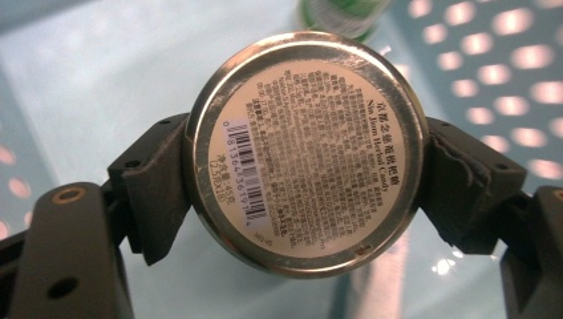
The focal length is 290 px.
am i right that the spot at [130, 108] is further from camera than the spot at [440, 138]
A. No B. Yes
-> B. Yes
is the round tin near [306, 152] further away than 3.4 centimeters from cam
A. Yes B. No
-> A. Yes
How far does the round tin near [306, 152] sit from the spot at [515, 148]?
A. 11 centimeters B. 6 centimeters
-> A. 11 centimeters
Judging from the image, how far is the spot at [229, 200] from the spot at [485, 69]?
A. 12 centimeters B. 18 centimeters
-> A. 12 centimeters
